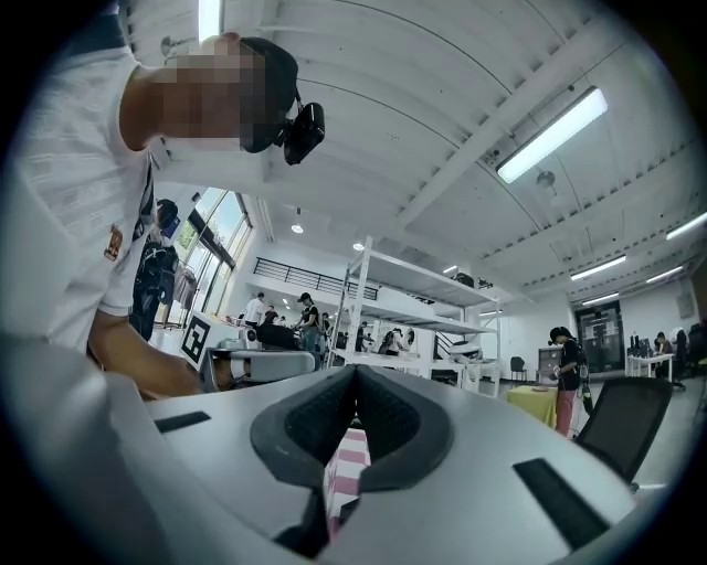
Hey, which is nearer the camera, the spot at pixel (470, 159) or the spot at pixel (479, 234)? -> the spot at pixel (470, 159)
Please report the distance between the lens and the spot at pixel (361, 188). -> ~1.91 meters
Need depth of the spot at pixel (466, 340) from the camera. -> ~2.13 meters
